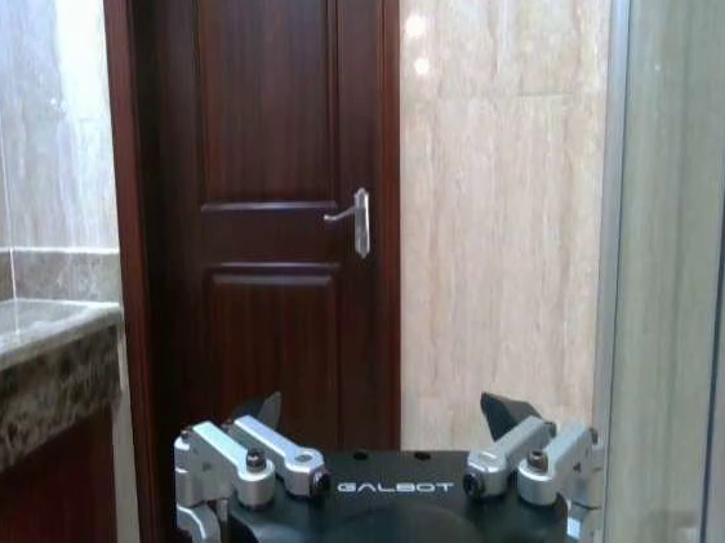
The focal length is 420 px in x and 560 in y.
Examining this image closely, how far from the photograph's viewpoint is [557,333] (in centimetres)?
108.1

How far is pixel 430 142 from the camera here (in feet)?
3.51

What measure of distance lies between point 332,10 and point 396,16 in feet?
0.74

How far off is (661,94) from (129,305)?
4.498ft

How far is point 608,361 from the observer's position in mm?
1038

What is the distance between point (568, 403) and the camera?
1094 millimetres

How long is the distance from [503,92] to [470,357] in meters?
0.52

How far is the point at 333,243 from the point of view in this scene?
4.020 ft

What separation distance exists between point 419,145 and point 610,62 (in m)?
0.47

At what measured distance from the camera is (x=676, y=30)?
79.6 cm

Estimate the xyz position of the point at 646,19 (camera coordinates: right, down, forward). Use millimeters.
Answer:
(624, -414, 908)

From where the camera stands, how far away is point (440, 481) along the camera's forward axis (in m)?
0.13

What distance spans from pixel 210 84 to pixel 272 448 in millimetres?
1260

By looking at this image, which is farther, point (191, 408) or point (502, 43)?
point (191, 408)

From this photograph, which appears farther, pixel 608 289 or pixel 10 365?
pixel 608 289

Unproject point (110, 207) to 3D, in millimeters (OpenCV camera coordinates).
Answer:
(-731, -141, 1202)

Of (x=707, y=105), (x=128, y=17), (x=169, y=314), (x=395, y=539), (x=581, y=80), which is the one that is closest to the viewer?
(x=395, y=539)

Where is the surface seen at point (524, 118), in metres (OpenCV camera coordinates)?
(0.406, -0.288, 1.040)

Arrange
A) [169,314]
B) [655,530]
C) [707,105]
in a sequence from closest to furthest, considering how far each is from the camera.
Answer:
[707,105]
[655,530]
[169,314]

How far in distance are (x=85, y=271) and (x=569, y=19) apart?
1404 mm

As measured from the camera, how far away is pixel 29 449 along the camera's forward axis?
0.95 m

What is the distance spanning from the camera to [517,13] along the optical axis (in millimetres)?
1020

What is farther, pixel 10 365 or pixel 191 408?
pixel 191 408
